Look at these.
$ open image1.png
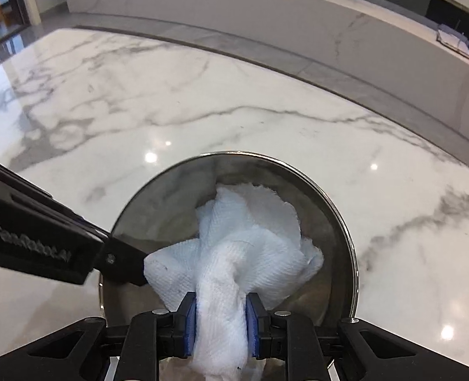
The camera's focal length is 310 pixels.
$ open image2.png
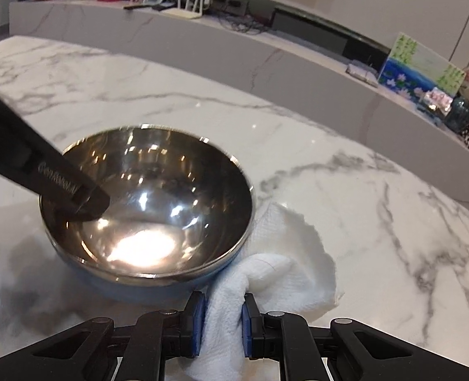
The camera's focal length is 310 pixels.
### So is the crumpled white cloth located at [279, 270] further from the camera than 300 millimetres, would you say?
No.

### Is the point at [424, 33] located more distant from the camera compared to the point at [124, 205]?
Yes.

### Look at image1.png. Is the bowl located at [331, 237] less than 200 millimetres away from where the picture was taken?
Yes.

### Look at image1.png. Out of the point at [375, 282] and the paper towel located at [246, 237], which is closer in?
The paper towel located at [246, 237] sits closer.

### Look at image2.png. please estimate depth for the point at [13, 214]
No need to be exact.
About 215 millimetres from the camera.

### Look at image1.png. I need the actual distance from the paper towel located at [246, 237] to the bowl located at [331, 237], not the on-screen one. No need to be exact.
Somewhere around 39 millimetres.

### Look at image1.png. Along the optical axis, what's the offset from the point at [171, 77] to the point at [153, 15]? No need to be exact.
Looks like 1217 millimetres.

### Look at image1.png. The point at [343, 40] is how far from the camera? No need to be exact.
Around 1138 millimetres.

